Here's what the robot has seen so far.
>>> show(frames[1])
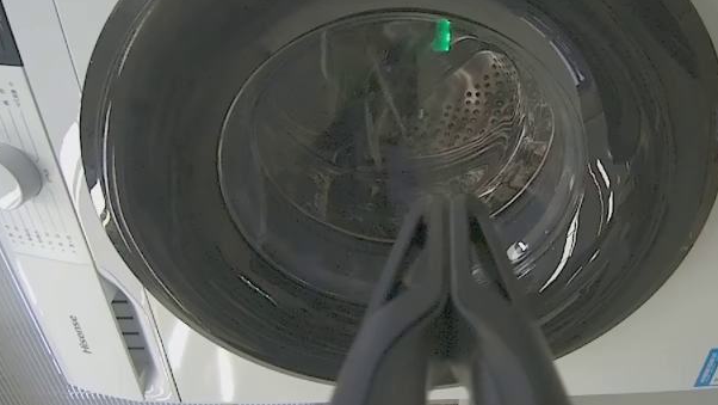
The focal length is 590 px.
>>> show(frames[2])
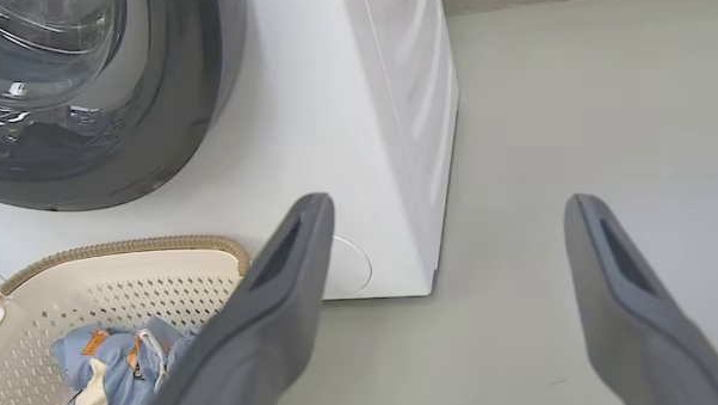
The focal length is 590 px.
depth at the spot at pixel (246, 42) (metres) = 0.450
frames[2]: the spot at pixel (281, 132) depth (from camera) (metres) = 0.511
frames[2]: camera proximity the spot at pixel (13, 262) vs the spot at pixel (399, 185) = spot at pixel (399, 185)
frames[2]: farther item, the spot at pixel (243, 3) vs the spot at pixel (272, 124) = spot at pixel (272, 124)
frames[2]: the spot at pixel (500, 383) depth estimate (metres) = 0.548
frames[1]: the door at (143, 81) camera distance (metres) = 0.387
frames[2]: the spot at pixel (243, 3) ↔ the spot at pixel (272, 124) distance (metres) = 0.117
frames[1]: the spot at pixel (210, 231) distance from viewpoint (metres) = 0.496
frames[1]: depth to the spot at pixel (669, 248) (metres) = 0.452
